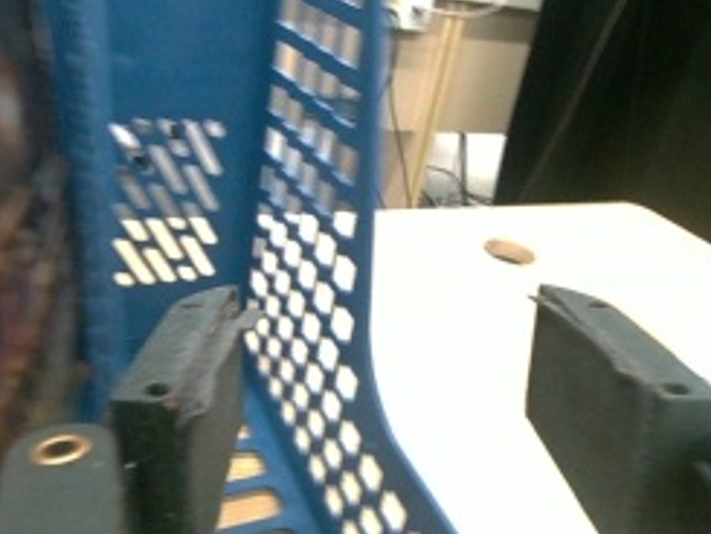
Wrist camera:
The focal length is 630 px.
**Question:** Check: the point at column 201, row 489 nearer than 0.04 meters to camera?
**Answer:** no

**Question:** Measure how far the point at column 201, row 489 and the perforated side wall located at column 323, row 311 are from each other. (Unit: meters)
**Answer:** 0.176 meters

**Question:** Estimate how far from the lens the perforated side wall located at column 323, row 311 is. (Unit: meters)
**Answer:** 0.253 meters

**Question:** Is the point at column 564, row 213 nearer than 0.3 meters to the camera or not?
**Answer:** no

